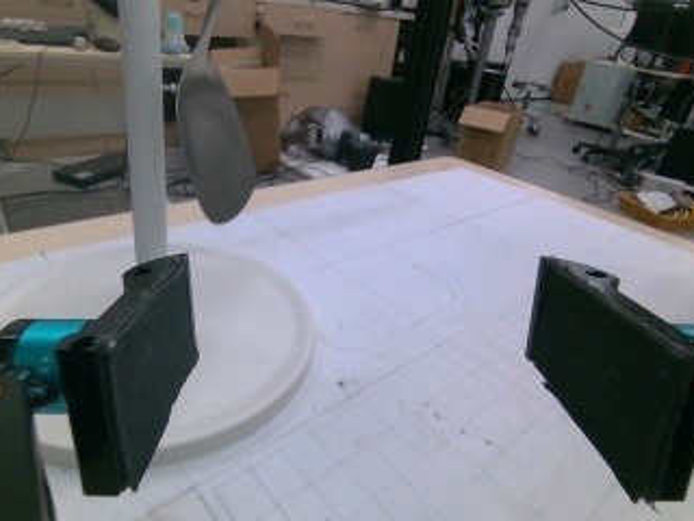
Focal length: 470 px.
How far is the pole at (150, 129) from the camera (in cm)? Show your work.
Real size ≈ 1.8 cm
Opposite edges: (127, 131), (164, 129)
Size in pixels = √((164 - 127)² + (131 - 129)²) = 37 px
Distance = focal length · real size / size in pixels = 470 · 1.8 / 37 = 22.9 cm
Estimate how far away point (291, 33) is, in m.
2.719
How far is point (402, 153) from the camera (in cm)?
154.4
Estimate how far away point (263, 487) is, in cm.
22.4
